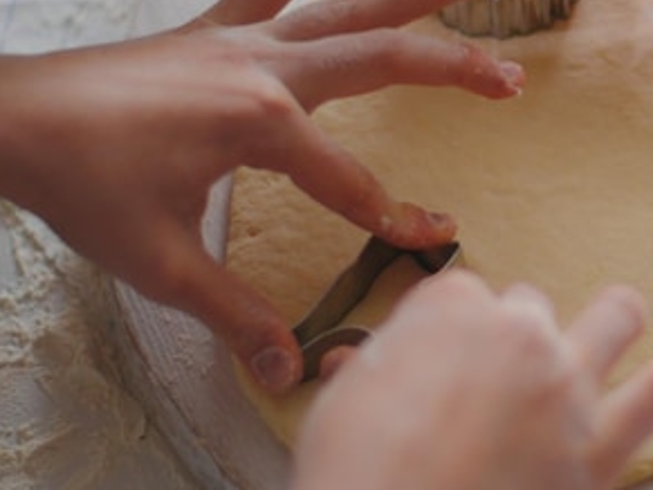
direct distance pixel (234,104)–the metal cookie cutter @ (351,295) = 7.1 cm
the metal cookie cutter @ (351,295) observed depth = 57.8 cm
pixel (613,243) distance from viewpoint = 59.1 cm
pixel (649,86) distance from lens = 62.3 cm
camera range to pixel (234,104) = 53.6 cm
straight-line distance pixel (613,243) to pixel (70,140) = 15.0 cm
